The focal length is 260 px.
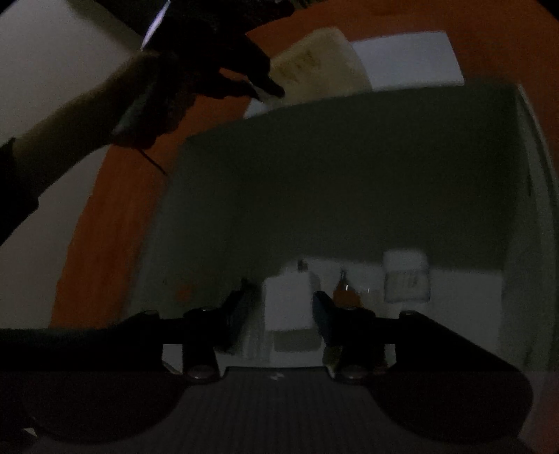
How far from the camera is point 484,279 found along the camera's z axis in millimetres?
190

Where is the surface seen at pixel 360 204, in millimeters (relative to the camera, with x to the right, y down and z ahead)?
(88, -36, 289)

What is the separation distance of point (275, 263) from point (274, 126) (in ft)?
0.54

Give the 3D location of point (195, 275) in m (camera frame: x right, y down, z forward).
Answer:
(-0.121, 0.054, 0.346)

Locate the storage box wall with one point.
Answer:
(531, 210)

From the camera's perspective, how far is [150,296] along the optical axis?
288 millimetres

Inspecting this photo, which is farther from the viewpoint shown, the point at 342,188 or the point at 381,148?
the point at 342,188

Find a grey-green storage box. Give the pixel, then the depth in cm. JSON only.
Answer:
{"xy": [349, 175], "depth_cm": 30.9}

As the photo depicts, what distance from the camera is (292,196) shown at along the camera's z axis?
349 millimetres

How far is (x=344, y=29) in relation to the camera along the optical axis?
45.2 cm

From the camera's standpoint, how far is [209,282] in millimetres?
364

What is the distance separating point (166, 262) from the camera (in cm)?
30.7

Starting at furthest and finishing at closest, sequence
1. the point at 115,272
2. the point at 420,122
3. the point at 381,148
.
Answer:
the point at 115,272, the point at 381,148, the point at 420,122

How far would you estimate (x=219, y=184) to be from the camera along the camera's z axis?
0.37 meters

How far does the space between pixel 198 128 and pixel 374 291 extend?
0.55m

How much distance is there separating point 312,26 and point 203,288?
680 mm

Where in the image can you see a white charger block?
[288, 300]

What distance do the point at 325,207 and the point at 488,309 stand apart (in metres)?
0.22

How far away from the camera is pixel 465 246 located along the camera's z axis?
0.21 metres

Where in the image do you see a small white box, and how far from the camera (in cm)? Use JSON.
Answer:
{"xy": [405, 279], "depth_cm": 21.8}

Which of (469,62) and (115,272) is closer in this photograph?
(469,62)
